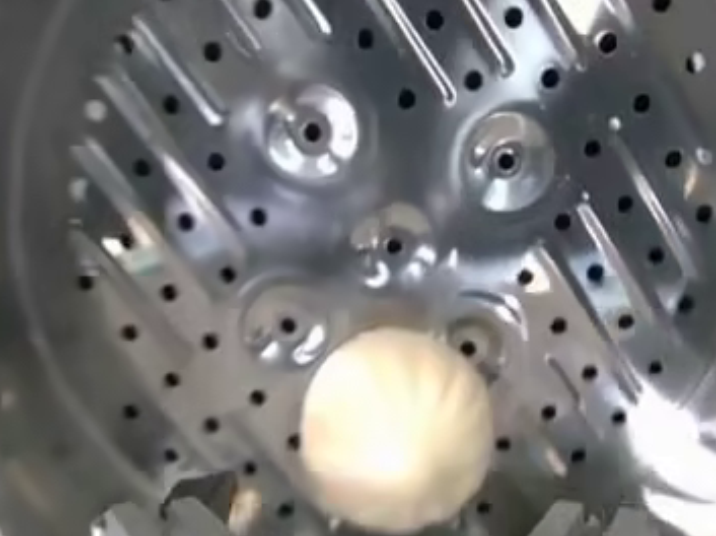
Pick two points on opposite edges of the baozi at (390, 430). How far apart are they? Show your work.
True size ≈ 7.5 cm
Edge pixels: (300, 425), (494, 436)
Size in the image = √((494 - 300)² + (436 - 425)²) = 194 px
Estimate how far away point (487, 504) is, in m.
0.294
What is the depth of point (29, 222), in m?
0.240
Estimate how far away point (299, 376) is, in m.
0.272
